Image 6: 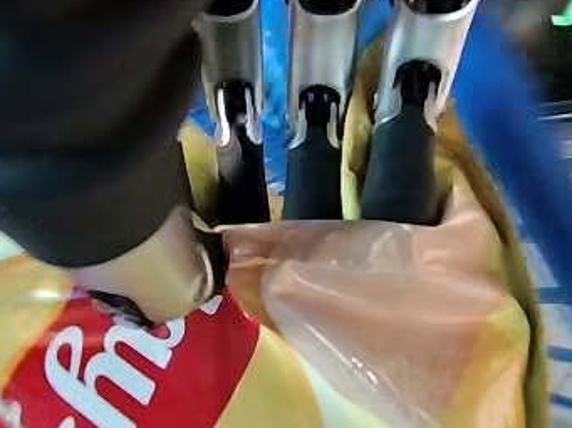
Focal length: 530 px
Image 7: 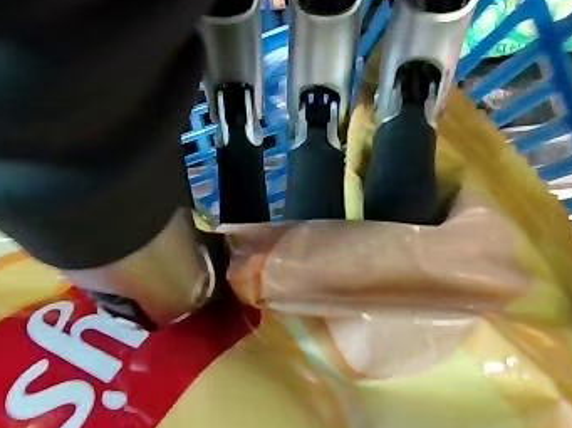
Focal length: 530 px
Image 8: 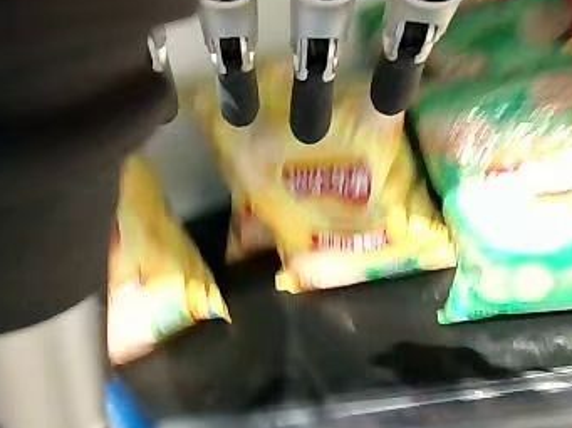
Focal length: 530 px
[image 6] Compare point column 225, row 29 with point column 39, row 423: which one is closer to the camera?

Point column 39, row 423, by the look of it.

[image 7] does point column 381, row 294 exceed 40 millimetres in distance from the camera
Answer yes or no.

Yes.

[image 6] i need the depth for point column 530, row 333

It's 99 millimetres away.

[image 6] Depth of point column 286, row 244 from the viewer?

About 102 millimetres from the camera.

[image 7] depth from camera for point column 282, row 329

It's roughly 88 millimetres from the lens.

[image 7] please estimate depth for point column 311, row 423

It's 75 millimetres away.

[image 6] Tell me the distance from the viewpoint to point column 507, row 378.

About 93 millimetres from the camera.

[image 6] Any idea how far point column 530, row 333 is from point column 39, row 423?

Close to 93 millimetres.

